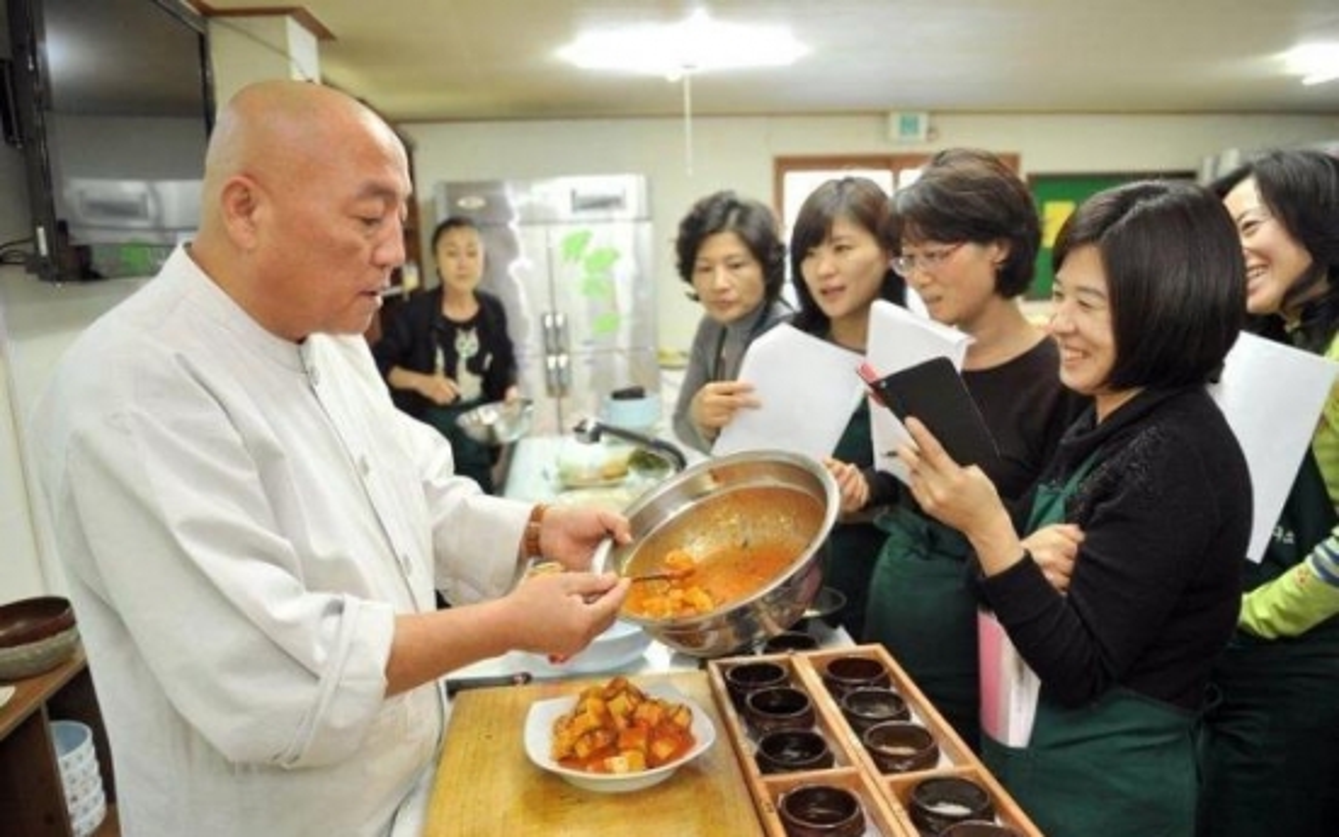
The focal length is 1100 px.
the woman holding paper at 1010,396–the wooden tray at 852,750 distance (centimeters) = 67
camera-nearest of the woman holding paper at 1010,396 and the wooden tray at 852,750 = wooden tray
